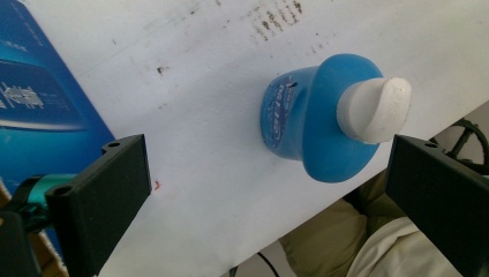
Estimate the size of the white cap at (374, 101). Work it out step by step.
Actual span ≈ 3.1 cm
Endpoints: (374, 79), (374, 142)
Span in pixels = 142 − 79 = 63 px
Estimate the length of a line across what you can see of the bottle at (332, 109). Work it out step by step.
Actual span ≈ 7.2 cm
Endpoints: (301, 159), (365, 59)
Span in pixels = √((365 − 301)² + (159 − 59)²) = 119 px
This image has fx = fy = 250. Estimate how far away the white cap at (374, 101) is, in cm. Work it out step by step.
Depth = focal length × actual span ÷ span in pixels = 250 × 3.1 ÷ 63 = 12.3 cm
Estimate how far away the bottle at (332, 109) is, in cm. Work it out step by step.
Depth = focal length × actual span ÷ span in pixels = 250 × 7.2 ÷ 119 = 15.1 cm
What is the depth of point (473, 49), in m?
0.332
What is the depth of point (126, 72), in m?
0.284
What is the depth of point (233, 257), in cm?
32.5
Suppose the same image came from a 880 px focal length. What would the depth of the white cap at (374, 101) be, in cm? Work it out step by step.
Depth = focal length × actual span ÷ span in pixels = 880 × 3.1 ÷ 63 = 43.3 cm
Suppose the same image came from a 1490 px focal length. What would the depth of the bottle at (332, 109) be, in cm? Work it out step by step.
Depth = focal length × actual span ÷ span in pixels = 1490 × 7.2 ÷ 119 = 90.2 cm
